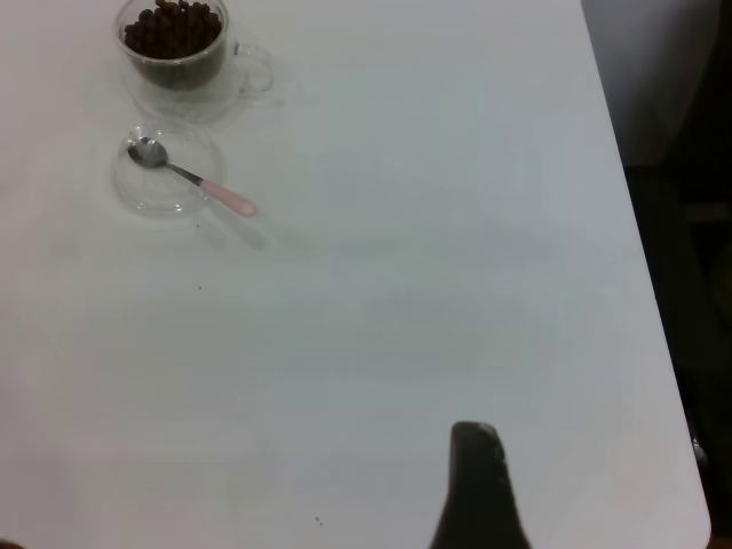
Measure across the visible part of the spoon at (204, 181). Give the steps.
Physical size ~ 11.8 cm
Edges: (130, 144), (256, 207)
Apparent size = sqrt((256 - 130)**2 + (207 - 144)**2) = 141 px
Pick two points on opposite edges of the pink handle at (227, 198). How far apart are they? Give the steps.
Physical size ~ 5.0 cm
Edges: (200, 184), (256, 213)
Apparent size = sqrt((256 - 200)**2 + (213 - 184)**2) = 63 px
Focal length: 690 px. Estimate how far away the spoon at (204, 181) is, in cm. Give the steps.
Distance from the camera = focal length * physical size / apparent size = 690 * 11.8 / 141 = 57.7 cm
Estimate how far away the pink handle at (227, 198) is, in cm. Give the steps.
Distance from the camera = focal length * physical size / apparent size = 690 * 5.0 / 63 = 54.8 cm
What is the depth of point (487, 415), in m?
0.472
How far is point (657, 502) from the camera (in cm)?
45.0
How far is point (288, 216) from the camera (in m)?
0.542
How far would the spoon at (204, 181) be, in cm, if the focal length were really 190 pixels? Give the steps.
Distance from the camera = focal length * physical size / apparent size = 190 * 11.8 / 141 = 15.9 cm
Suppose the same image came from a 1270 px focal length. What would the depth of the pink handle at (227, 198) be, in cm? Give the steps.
Distance from the camera = focal length * physical size / apparent size = 1270 * 5.0 / 63 = 100.8 cm
